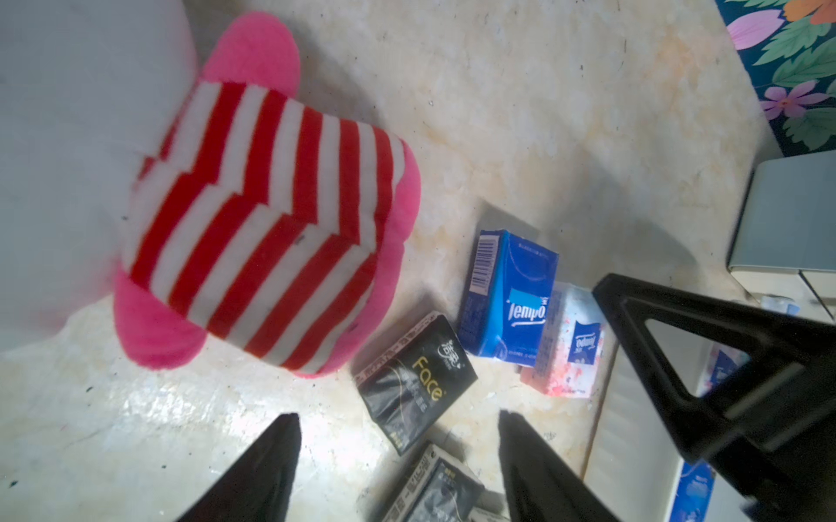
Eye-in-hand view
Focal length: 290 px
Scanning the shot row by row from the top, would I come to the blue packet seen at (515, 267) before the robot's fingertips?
Yep.
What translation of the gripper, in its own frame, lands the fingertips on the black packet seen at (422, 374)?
It's 0.4 inches to the right, 1.4 inches down and 2.2 inches forward.
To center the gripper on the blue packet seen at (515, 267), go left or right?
Going by the photo, right.
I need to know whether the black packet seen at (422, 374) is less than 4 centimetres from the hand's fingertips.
nope
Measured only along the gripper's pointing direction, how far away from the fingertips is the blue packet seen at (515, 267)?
3.7 inches or so.
